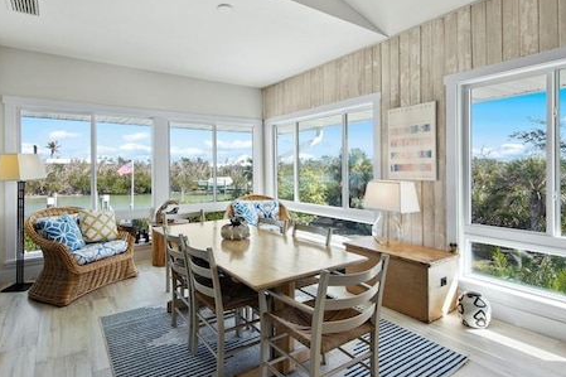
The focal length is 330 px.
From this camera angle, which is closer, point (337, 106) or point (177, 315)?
point (177, 315)

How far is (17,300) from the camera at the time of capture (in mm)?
3076

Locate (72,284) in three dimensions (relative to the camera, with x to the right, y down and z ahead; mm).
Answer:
(-2009, 905, 3028)

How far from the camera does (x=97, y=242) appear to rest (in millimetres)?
3626

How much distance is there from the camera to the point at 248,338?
2.52m

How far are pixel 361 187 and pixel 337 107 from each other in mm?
1080

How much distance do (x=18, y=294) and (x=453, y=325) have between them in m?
4.11

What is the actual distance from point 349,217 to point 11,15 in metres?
4.24

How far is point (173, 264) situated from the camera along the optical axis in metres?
2.36

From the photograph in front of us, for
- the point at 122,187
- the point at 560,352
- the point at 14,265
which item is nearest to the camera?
the point at 560,352

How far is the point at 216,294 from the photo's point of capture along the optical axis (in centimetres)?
189

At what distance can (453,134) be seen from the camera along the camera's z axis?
10.3 ft

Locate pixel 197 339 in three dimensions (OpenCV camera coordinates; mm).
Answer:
(-634, 1094, 2411)

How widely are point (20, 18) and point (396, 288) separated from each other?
4.27 meters

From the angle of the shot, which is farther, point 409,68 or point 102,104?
point 102,104

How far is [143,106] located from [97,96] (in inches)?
23.0

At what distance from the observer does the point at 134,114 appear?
4380 mm

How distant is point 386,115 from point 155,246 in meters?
3.27

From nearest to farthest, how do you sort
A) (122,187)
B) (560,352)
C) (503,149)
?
(560,352) < (503,149) < (122,187)

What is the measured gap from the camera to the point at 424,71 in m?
3.33

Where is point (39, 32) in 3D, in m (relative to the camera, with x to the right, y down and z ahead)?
(-2.51, -1.61, 3.12)

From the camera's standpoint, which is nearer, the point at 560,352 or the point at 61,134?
the point at 560,352

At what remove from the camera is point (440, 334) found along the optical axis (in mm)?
2716
